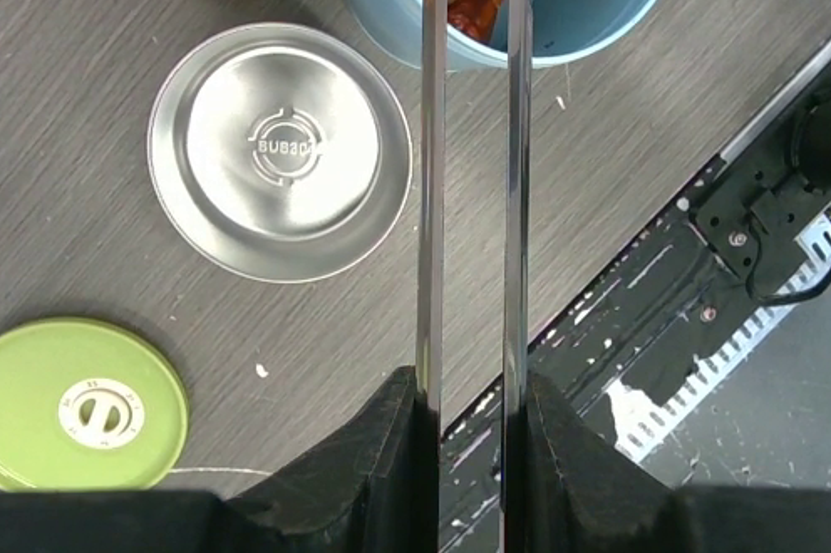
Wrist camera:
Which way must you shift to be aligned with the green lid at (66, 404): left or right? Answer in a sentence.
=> From the hand's current position, the green lid at (66, 404) is to the left.
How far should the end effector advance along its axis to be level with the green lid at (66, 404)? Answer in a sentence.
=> The remaining forward travel before the fingers are even with the green lid at (66, 404) is 10.2 centimetres.
